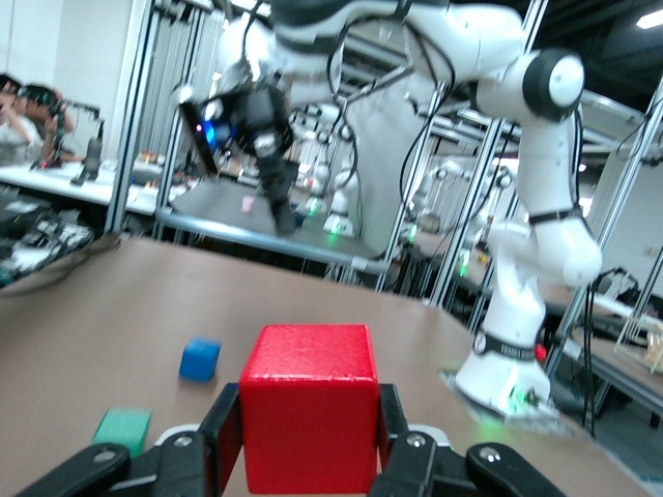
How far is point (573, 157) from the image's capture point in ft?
2.272

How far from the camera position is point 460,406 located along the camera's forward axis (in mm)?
803

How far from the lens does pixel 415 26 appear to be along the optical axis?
56.3 centimetres

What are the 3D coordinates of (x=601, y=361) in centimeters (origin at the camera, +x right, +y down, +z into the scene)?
(97.8, 40.0, 146.0)

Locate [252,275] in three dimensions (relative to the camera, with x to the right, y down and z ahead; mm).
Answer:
(-262, 73, 1275)

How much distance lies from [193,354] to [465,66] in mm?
619

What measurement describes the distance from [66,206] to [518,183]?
80.16 inches

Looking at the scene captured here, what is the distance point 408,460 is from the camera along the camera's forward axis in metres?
0.105

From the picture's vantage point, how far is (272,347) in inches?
6.33

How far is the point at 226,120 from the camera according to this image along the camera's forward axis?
1.593 feet

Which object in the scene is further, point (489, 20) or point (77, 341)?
point (77, 341)

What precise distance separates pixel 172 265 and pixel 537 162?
3.169 feet

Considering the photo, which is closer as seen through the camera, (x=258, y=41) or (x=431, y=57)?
(x=258, y=41)

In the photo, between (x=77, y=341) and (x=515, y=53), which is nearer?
(x=515, y=53)

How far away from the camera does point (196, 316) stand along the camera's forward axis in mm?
878

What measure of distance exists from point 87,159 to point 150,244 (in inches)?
50.55

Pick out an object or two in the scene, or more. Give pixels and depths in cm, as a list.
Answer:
- block (309, 407): 13.9 cm

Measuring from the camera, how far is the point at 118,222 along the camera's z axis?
1.245m
